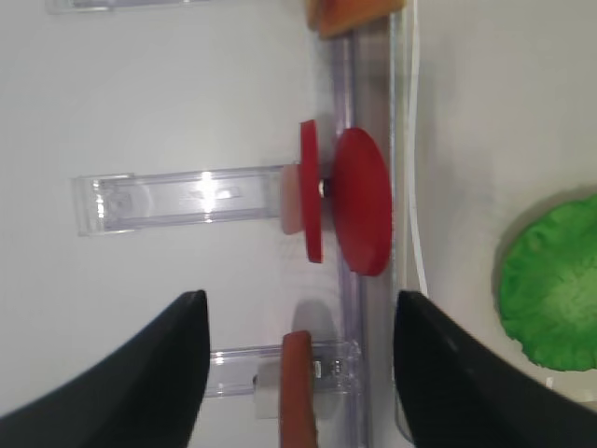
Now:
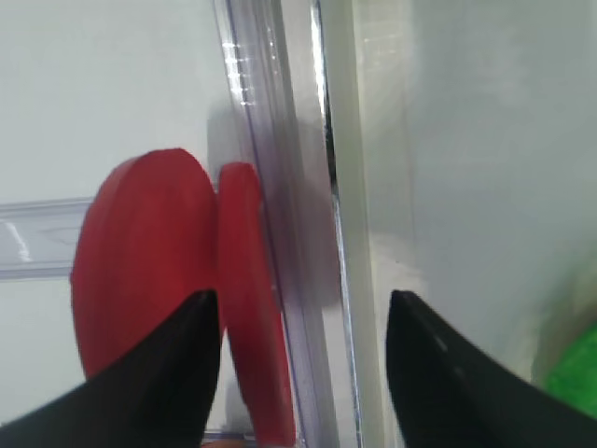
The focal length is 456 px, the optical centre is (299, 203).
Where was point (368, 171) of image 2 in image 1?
[399, 152]
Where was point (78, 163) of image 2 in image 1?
[223, 147]
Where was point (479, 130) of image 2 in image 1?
[458, 129]
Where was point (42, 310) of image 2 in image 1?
[172, 253]
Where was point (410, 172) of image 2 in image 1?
[422, 152]
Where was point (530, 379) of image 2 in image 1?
[492, 284]
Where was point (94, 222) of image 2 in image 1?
[303, 139]
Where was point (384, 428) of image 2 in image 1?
hidden
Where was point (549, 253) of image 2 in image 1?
[497, 199]
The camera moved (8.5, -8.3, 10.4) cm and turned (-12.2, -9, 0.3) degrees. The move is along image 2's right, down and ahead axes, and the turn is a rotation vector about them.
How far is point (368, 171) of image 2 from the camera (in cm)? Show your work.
In image 1: (399, 152)
Lens distortion: small
With the camera's turn undone = (399, 152) rotated by (12.2, 9, -0.3) degrees = (484, 43)
Shift in y = 43 - 171 = -128 px
Pixels from centre = 43 - 203 = -160 px
Depth = (focal length * move down - pixels from centre * move ahead) / shift = (456 * (-8.3) - (-160) * 10.4) / (-128) = (-3784.8 - (-1664)) / (-128) = -2120.8 / (-128) = 16.6 cm
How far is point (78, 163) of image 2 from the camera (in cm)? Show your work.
In image 1: (223, 147)
Lens distortion: small
With the camera's turn undone = (223, 147) rotated by (12.2, 9, -0.3) degrees = (293, 46)
Shift in x = 293 - 78 = 215 px
Pixels from centre = 293 - 299 = -6 px
Depth = (focal length * move right - pixels from centre * move ahead) / shift = (456 * 8.5 - (-6) * 10.4) / 215 = (3876 - (-62.4)) / 215 = 3938.4 / 215 = 18.3 cm
